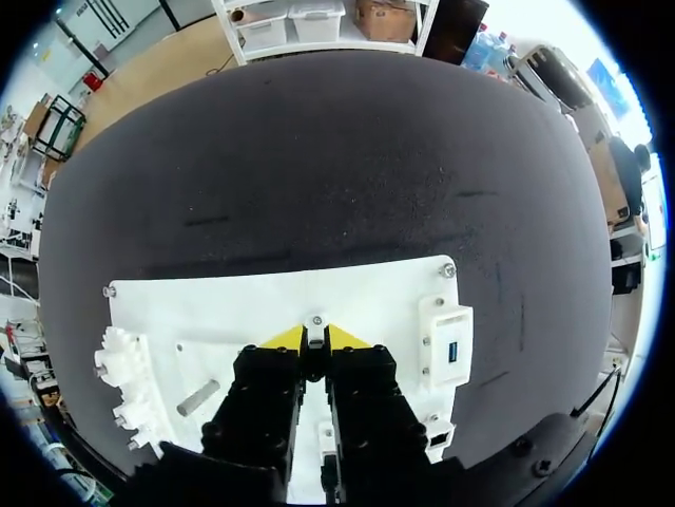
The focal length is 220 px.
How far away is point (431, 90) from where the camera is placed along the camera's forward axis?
0.159 m

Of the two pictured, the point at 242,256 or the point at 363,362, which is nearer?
the point at 363,362

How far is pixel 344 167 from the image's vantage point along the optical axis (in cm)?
14.8

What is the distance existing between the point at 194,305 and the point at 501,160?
0.281 m

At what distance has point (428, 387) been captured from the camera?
0.345 feet

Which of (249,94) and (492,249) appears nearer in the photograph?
(492,249)

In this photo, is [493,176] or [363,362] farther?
[493,176]

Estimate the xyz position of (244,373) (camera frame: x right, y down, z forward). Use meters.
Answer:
(-0.028, 0.043, 0.064)

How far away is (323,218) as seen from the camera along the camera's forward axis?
0.469 feet

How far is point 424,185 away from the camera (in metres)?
0.145

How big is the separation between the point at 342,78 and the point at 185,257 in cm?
20.1

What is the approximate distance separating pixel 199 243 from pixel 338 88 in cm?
17.0

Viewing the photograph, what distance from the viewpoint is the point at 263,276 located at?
0.132 meters

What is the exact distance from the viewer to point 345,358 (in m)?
0.077

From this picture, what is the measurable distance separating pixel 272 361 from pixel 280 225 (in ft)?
0.298

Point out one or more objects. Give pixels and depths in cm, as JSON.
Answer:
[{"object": "usb socket", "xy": [450, 354], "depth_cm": 10.2}, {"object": "usb connector", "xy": [315, 357], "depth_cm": 9.4}]

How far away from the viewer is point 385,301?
12.8cm

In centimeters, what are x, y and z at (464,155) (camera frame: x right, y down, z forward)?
(11.6, -7.6, 14.8)
